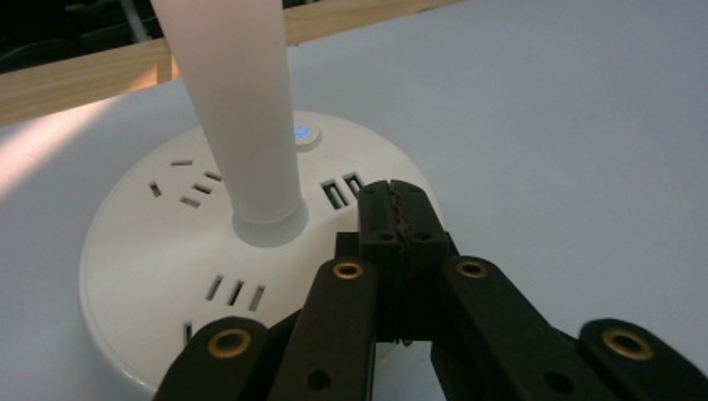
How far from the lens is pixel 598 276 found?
0.473 ft

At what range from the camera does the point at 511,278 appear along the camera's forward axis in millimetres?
142

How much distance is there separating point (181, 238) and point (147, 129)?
0.107 meters

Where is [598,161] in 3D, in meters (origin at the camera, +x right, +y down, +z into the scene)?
(0.126, -0.020, 0.186)

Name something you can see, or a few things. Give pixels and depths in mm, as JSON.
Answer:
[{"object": "white stem", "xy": [242, 107], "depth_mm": 76}, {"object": "small blue-lit button", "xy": [306, 132], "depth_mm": 144}]

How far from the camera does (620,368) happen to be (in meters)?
0.049

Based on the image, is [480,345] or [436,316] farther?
[436,316]

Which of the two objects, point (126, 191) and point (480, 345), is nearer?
point (480, 345)

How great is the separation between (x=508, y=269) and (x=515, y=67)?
156mm

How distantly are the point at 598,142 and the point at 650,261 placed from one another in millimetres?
74

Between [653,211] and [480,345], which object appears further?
[653,211]

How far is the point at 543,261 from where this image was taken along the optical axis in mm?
148

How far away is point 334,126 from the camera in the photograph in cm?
15.0

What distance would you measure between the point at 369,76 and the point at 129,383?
0.196 m

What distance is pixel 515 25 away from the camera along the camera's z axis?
276 millimetres

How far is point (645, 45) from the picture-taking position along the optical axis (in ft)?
0.863

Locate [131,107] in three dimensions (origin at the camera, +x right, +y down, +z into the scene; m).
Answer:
(-0.125, -0.052, 0.202)

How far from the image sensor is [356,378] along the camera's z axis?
4.8cm
